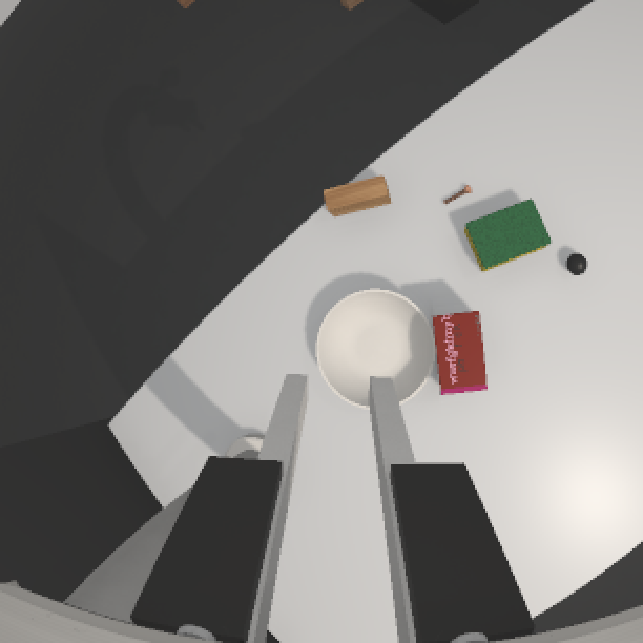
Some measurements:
1. Quick one: lateral offset from the jaws to the sponge near column 507, row 234 (centimeters)?
18.4 right
2. how much do i slide the jaws over and up or down so they're lined up on the spot at pixel column 410, row 263
(in centimeters)
8.2 right, 1.3 up
3. how far the block near column 358, row 196 from gripper fingers
(in centimeters)
35.0
